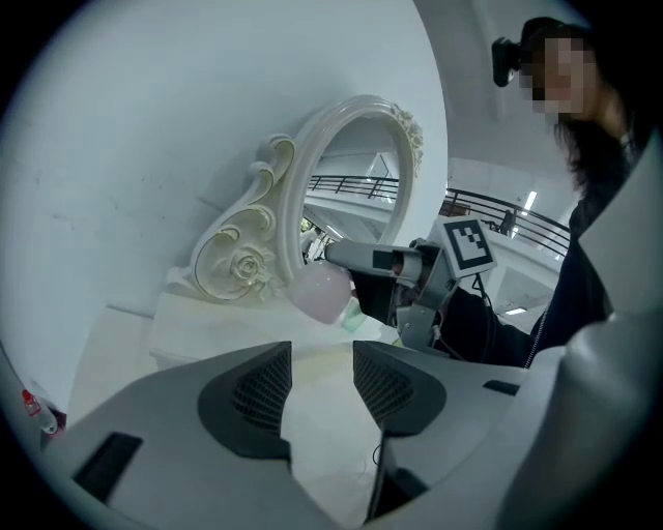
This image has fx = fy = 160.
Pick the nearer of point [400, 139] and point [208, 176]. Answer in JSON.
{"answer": "point [208, 176]"}
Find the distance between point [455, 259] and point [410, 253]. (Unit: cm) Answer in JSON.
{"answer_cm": 4.5}
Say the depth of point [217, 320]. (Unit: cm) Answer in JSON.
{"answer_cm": 22.4}
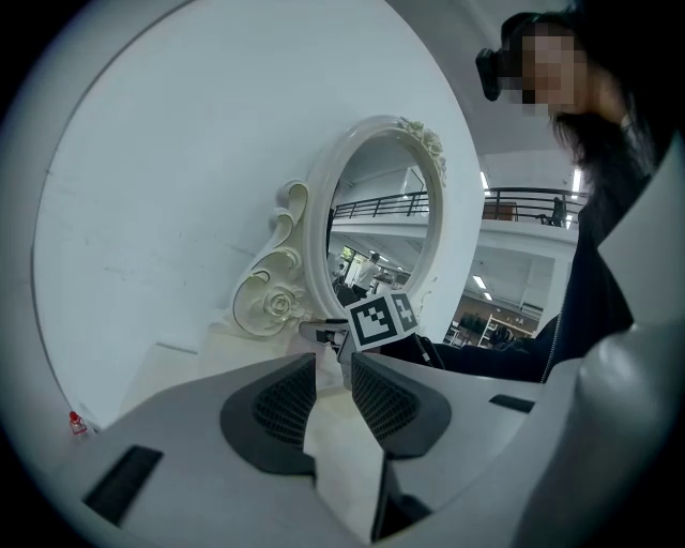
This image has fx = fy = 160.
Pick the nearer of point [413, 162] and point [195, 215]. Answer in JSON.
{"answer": "point [195, 215]"}
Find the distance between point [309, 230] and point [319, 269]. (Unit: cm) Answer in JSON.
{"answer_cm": 7.9}
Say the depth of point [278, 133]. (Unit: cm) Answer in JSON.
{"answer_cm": 23.9}
